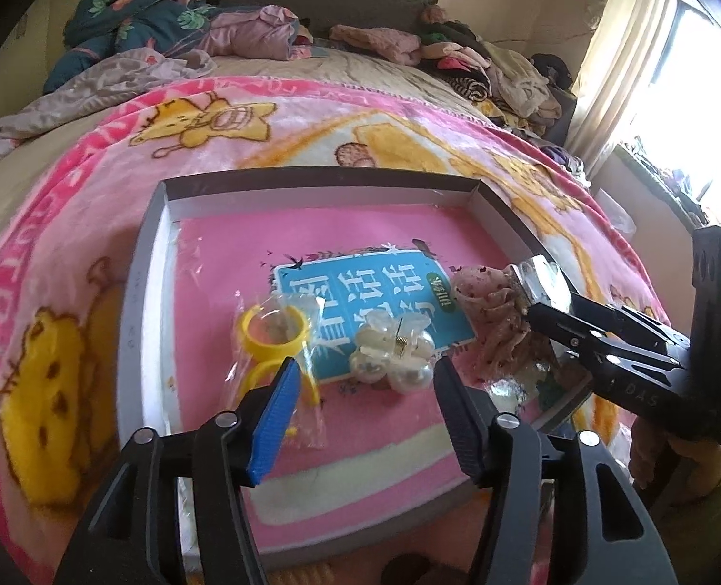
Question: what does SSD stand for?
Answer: Solid-state drive

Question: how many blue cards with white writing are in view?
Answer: There is one blue card with white writing.

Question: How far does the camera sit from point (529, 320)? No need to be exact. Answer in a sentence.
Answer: Seen from the camera, point (529, 320) lies at a depth of 7 inches.

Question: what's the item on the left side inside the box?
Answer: It looks like a pair of yellow-handled scissors in a clear plastic wrapper.

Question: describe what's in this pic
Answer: A shallow box with a pink inside sits on a pink cartoon-print blanket on a bed, holding a few small items including a blue card and a pearl hair clip, with black gripper jaws in front and another black gripper at the right.

